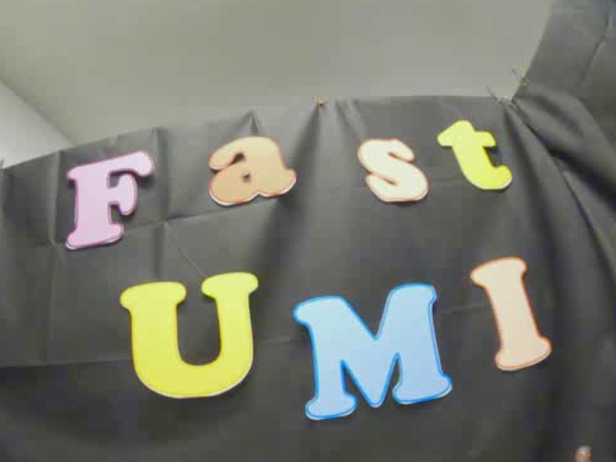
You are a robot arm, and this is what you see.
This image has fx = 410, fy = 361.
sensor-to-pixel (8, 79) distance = 2177 mm
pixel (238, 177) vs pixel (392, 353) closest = pixel (392, 353)
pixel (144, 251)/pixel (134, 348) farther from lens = pixel (144, 251)
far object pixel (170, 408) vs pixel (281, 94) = pixel (281, 94)
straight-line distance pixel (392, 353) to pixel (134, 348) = 655 mm
